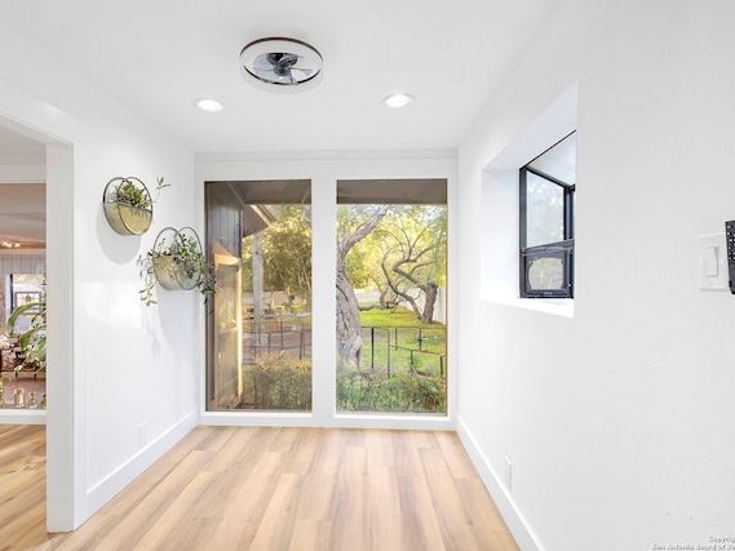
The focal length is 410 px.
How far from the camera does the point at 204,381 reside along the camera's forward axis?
349 cm

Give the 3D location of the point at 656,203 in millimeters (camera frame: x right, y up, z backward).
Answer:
(709, 178, -1053)

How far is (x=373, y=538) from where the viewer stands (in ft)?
6.52

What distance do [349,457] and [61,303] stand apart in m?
2.00

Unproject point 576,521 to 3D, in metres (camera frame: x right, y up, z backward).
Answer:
(0.71, -0.84, -1.45)

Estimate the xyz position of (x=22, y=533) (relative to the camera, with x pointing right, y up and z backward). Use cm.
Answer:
(-170, -127, -196)

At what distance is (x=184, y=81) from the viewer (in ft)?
7.04

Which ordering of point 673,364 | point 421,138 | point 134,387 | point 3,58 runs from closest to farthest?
point 673,364 < point 3,58 < point 134,387 < point 421,138

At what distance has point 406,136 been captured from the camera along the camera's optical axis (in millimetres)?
3036

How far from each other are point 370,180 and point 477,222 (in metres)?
1.09

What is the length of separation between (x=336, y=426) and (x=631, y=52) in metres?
3.10

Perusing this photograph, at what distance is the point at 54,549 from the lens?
1852 mm

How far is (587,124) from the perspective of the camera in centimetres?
141

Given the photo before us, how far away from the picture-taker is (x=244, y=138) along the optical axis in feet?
10.0

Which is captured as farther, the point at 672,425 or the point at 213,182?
the point at 213,182

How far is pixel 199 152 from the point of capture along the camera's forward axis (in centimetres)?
340

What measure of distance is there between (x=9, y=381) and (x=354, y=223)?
11.6ft

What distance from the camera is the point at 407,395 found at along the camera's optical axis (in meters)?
3.49

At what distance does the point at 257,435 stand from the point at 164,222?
5.84 feet

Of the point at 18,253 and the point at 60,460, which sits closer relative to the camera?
the point at 60,460

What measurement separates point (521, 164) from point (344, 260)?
5.19ft

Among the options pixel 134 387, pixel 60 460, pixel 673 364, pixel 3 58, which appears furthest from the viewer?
pixel 134 387

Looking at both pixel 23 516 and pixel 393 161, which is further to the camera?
pixel 393 161
